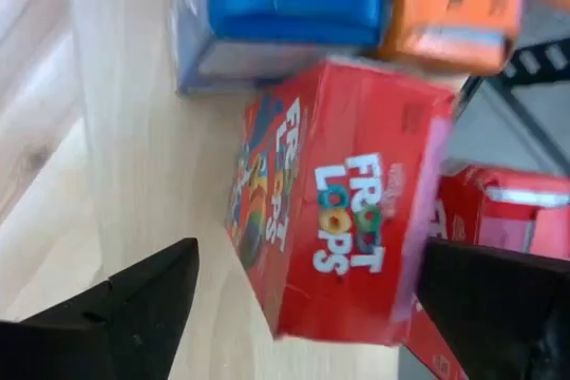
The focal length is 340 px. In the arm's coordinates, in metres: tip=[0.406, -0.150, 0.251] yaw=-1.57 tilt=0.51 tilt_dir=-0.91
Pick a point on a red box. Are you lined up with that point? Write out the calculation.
Red box: pixel (509, 209)
Spot straight below the gripper: (300, 253)
Error right in the image ≈ 0.057 m
Error up in the image ≈ 0.014 m
Image right, in the arm's axes = (cos(yaw), sin(yaw)) = (cos(-1.57), sin(-1.57)) = (0.001, -1.000)
Image up, in the arm's axes = (-sin(yaw), cos(yaw)) = (1.000, 0.001)
Move = error right · image right + error up · image up = 0.057 · (0.001, -1.000) + 0.014 · (1.000, 0.001) = (0.014, -0.057) m
Target = tip + move = (0.406, -0.150) + (0.014, -0.057) = (0.420, -0.207) m
Length of the move = √(0.014² + (-0.057)²) = 0.059 m
Lined up (within 0.02 m)? 0.059 ≥ 0.02, so no
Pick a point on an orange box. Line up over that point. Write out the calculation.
Orange box: pixel (450, 35)
Spot straight below the gripper: (300, 253)
Error right in the image ≈ 0.028 m
Error up in the image ≈ 0.062 m
Image right, in the arm's axes = (cos(yaw), sin(yaw)) = (cos(-1.57), sin(-1.57)) = (0.001, -1.000)
Image up, in the arm's axes = (-sin(yaw), cos(yaw)) = (1.000, 0.001)
Move = error right · image right + error up · image up = 0.028 · (0.001, -1.000) + 0.062 · (1.000, 0.001) = (0.062, -0.028) m
Target = tip + move = (0.406, -0.150) + (0.062, -0.028) = (0.468, -0.178) m
Length of the move = √(0.062² + (-0.028)²) = 0.068 m
Lined up already (within 0.02 m)? 0.068 ≥ 0.02, so no
